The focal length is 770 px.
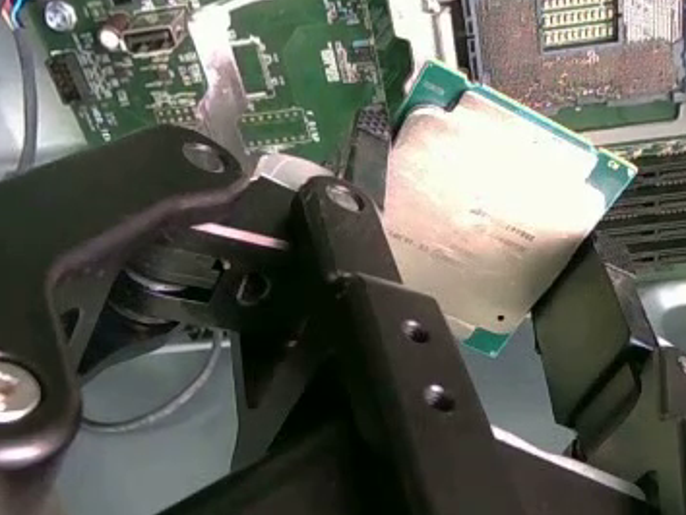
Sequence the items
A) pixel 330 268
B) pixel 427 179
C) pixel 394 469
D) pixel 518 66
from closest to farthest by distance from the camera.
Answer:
pixel 394 469
pixel 330 268
pixel 427 179
pixel 518 66

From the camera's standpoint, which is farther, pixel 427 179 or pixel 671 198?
pixel 671 198

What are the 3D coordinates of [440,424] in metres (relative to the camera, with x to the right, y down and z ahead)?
(0.010, 0.017, 0.078)

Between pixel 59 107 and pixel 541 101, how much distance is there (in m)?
0.145

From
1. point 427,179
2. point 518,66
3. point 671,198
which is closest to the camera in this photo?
point 427,179

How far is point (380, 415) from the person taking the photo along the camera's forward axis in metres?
0.078

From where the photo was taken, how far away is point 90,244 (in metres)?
0.088

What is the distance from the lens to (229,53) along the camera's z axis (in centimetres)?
16.3

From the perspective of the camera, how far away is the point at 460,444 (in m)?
0.076

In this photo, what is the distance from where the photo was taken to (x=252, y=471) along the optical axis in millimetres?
75

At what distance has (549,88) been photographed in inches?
7.95

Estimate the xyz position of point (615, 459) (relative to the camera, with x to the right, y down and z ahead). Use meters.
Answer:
(0.039, 0.029, 0.108)

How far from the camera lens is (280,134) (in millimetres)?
223

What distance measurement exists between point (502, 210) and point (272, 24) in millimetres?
93

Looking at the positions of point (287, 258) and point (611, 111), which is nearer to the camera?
point (287, 258)

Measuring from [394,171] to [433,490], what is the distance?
0.271 feet

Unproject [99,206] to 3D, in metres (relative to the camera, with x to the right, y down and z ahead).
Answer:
(-0.028, -0.006, 0.093)

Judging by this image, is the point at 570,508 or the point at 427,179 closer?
the point at 570,508

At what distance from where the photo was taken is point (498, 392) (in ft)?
0.722

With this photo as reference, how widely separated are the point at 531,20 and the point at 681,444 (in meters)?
0.128

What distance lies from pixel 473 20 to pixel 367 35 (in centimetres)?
2.9

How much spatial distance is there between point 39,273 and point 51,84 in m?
0.175

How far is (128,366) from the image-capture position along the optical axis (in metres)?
0.267
